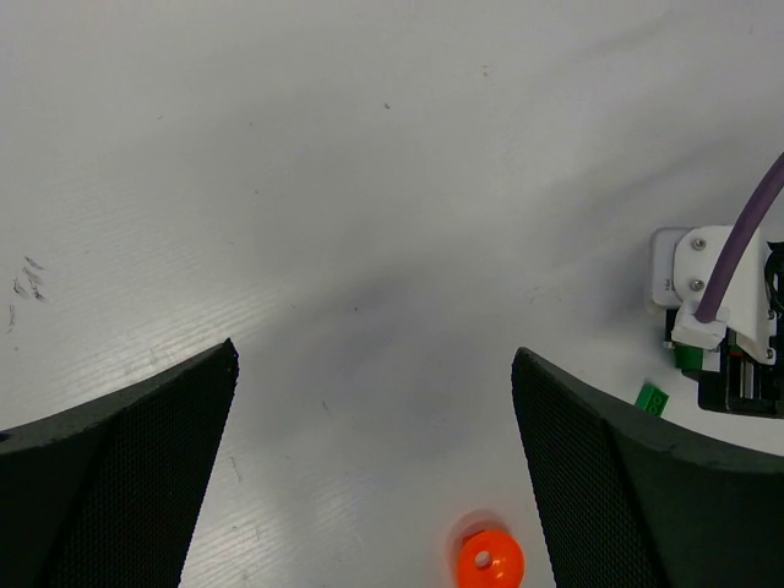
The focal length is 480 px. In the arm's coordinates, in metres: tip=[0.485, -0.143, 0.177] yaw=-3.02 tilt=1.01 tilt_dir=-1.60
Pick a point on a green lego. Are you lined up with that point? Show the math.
Green lego: at (652, 398)
Where the gripper would land, going straight down: (324, 352)
Gap right in the image ≈ 0.243 m
Gap up in the image ≈ -0.032 m
Image right, in the arm's axes = (cos(yaw), sin(yaw)) = (cos(-3.02), sin(-3.02)) = (-0.993, -0.121)
Image up, in the arm's axes = (-sin(yaw), cos(yaw)) = (0.121, -0.993)
Move = gap right × image right + gap up × image up = 0.243 × (-0.993, -0.121) + (-0.032) × (0.121, -0.993) = (-0.245, 0.002) m
Target = tip + move = (0.485, -0.143) + (-0.245, 0.002) = (0.240, -0.141) m
Distance to move = √((-0.245)² + 0.002²) = 0.245 m
Lined up (within 0.02 m)? 0.245 ≥ 0.02, so no
